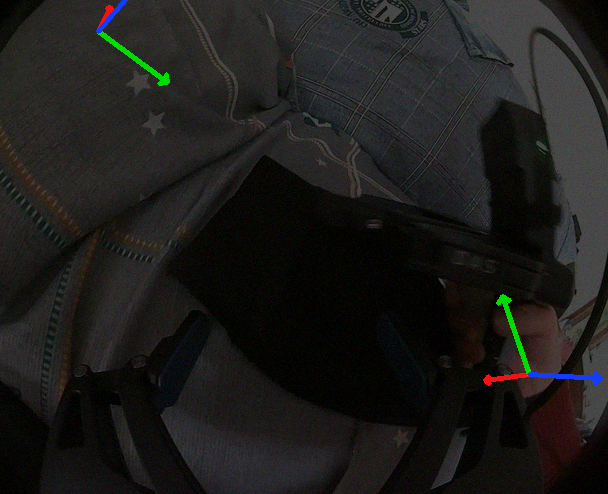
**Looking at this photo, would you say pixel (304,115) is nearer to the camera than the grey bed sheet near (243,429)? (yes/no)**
No.

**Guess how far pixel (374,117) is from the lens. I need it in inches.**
13.3 inches.

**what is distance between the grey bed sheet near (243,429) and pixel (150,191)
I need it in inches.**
5.5 inches.

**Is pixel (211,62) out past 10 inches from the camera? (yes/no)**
No.

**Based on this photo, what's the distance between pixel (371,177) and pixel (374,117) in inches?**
4.9 inches.

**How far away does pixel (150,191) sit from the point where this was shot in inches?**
4.4 inches.

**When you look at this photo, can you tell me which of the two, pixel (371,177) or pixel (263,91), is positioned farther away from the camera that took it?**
Pixel (371,177).

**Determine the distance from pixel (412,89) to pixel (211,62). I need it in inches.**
13.2 inches.

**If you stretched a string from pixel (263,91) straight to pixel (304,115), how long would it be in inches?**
3.9 inches.

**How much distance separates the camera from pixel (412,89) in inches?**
11.9 inches.

